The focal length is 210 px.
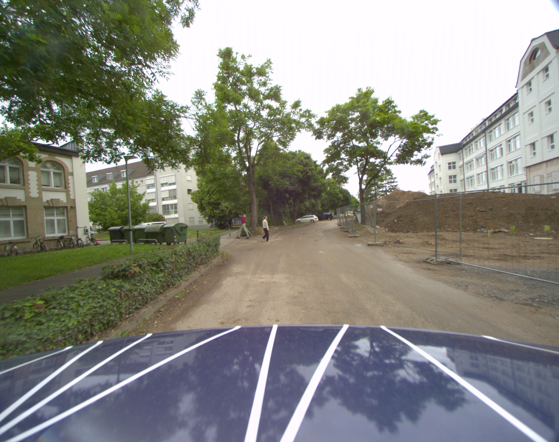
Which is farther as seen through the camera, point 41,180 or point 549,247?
point 41,180

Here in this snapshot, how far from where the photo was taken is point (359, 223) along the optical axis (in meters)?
19.0

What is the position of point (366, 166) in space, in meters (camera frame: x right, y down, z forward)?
(7.31, -4.62, 17.81)

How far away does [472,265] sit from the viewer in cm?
640

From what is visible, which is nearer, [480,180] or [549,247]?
[549,247]

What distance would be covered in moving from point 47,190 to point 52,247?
4.22 metres

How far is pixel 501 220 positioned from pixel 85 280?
61.0ft

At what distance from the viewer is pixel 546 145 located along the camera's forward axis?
80.5 feet

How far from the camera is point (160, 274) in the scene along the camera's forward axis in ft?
13.3

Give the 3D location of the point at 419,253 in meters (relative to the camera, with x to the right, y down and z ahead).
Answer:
(5.44, 1.26, 8.28)

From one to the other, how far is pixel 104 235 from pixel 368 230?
113ft

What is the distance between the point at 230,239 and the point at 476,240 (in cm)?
1469

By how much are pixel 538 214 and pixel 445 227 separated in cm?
379

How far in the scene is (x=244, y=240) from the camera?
52.0 feet

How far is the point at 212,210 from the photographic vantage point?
30797 millimetres

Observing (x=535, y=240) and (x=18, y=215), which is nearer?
(x=535, y=240)

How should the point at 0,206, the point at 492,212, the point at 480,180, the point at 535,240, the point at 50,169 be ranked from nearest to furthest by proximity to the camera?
the point at 535,240 < the point at 492,212 < the point at 0,206 < the point at 50,169 < the point at 480,180

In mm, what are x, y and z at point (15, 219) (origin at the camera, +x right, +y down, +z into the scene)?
(-18345, -106, 14190)

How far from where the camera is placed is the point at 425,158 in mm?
13954

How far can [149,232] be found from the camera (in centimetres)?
1336

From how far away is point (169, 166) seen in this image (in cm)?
704

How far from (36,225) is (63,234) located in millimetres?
1894

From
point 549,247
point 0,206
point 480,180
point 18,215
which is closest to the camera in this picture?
point 549,247
